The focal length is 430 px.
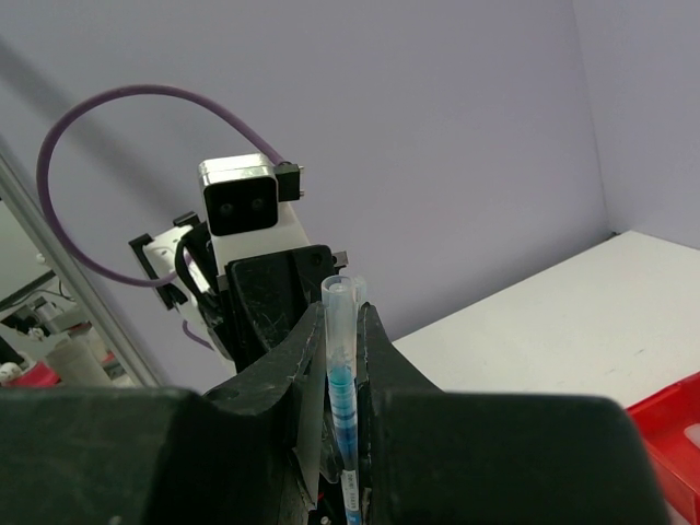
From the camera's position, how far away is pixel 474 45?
0.770 metres

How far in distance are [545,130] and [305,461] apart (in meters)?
0.920

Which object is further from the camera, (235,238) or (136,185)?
(136,185)

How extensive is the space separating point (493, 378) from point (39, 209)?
770 mm

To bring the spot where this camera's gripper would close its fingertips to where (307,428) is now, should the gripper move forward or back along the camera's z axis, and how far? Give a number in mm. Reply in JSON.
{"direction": "back", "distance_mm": 73}

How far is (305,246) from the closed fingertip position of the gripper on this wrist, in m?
0.110

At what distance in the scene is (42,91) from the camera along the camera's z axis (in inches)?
25.01

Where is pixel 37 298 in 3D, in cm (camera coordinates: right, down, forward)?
(-65.4, 7.8, 86.2)

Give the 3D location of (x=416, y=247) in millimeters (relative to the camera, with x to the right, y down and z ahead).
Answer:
(113, -24, 861)

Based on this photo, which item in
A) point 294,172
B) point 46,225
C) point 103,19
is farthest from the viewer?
point 46,225

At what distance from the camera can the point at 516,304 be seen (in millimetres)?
822

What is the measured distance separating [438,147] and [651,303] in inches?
17.63

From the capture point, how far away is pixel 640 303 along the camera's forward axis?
69.7cm

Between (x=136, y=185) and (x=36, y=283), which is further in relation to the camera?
(x=36, y=283)

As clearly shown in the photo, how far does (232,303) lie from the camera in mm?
245

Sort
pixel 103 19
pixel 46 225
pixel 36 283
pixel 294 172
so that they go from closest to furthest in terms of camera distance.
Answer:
pixel 294 172 → pixel 103 19 → pixel 46 225 → pixel 36 283

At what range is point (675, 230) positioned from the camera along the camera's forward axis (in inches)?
31.07

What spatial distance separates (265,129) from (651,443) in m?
0.697

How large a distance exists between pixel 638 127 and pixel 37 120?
1.007m

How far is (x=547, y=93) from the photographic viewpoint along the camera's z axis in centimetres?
83.5

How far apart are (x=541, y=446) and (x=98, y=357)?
57.31 inches

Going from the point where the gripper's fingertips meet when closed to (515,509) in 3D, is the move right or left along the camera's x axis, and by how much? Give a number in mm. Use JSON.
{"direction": "right", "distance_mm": 16}

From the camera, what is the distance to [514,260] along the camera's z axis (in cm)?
92.7

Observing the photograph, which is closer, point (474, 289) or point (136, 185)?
point (136, 185)

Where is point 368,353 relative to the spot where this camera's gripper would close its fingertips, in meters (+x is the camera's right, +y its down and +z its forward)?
(0.008, 0.002, -0.052)

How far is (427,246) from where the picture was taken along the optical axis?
2.843ft

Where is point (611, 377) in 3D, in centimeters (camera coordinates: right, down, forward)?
(34.9, 16.4, 58.8)
